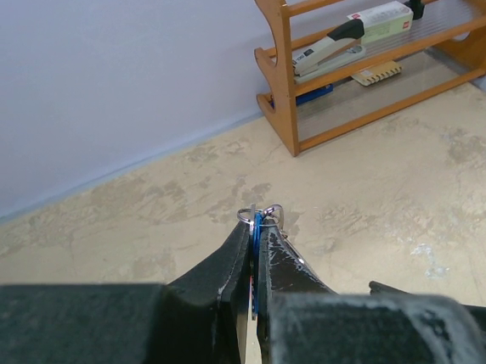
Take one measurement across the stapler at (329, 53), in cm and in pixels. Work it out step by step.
True size ~ 5.4 cm
Opposite edges: (323, 38), (336, 68)
Apparent size = sqrt((336 - 323)**2 + (68 - 38)**2) = 33 px
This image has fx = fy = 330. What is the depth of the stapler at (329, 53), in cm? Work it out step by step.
Depth = focal length * true size / apparent size = 330 * 5.4 / 33 = 54.0 cm
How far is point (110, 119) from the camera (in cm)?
64.5
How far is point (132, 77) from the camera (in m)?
0.609
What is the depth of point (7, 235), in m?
0.636
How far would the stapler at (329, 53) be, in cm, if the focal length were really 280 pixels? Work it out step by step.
Depth = focal length * true size / apparent size = 280 * 5.4 / 33 = 45.8 cm
